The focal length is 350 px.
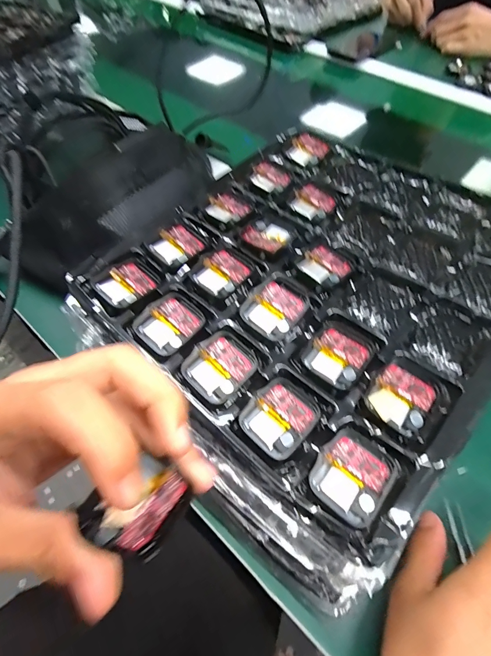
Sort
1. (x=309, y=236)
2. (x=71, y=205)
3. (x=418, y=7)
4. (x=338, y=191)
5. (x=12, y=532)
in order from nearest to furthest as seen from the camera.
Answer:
(x=12, y=532)
(x=309, y=236)
(x=338, y=191)
(x=71, y=205)
(x=418, y=7)

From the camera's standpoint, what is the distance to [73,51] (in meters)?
0.503

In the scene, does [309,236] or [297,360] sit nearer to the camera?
[297,360]

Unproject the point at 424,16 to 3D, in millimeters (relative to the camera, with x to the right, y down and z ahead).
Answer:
(379, -657, 732)

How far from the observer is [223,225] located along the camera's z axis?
0.933ft

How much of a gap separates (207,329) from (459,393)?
0.528 feet

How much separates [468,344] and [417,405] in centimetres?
6.1

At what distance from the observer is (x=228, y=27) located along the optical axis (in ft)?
2.748

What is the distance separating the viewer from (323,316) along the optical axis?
0.790ft

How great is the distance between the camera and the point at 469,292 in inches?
9.92

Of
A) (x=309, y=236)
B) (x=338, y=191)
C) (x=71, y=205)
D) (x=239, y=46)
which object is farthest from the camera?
(x=239, y=46)

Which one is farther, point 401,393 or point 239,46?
point 239,46

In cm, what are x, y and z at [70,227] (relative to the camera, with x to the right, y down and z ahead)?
(-19.0, -10.9, 37.7)

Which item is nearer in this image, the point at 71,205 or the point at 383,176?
the point at 383,176

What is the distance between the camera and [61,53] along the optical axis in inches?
19.31

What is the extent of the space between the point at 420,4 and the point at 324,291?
84.9 centimetres

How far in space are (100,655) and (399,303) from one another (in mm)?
416

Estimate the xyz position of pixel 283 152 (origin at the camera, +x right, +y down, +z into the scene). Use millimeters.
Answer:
(37, -172, 340)

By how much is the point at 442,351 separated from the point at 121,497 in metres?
0.206

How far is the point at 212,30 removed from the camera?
0.848 m

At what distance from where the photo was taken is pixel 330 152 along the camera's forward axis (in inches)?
13.49

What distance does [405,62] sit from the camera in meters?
0.745

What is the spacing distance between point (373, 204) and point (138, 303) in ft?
0.711
